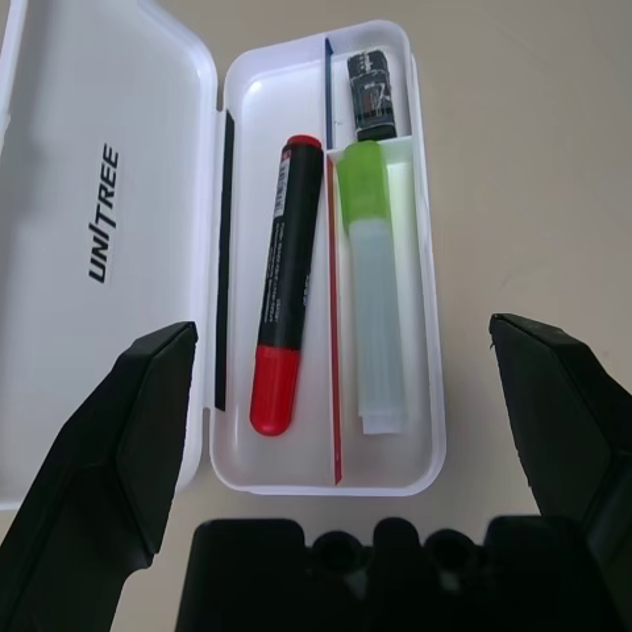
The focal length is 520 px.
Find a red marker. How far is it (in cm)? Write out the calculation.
Location: (283, 283)
Edge pixels: (268, 436), (304, 136)
Size in the image = √((304 - 268)² + (436 - 136)²) = 302 px
Actual size ≈ 12.6 cm
Distance = focal length · actual size / size in the image = 520 · 12.6 / 302 = 21.7 cm
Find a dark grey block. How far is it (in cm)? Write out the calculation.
Location: (371, 91)
Edge pixels: (352, 98), (390, 93)
Size in the image = √((390 - 352)² + (98 - 93)²) = 38 px
Actual size ≈ 1.6 cm
Distance = focal length · actual size / size in the image = 520 · 1.6 / 38 = 21.9 cm
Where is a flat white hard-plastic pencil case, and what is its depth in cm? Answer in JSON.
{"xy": [83, 265], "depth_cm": 17.9}
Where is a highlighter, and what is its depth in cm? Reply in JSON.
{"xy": [374, 290], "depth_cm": 20.2}
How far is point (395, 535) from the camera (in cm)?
6.3
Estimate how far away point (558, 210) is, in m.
0.201
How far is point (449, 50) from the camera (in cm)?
23.3
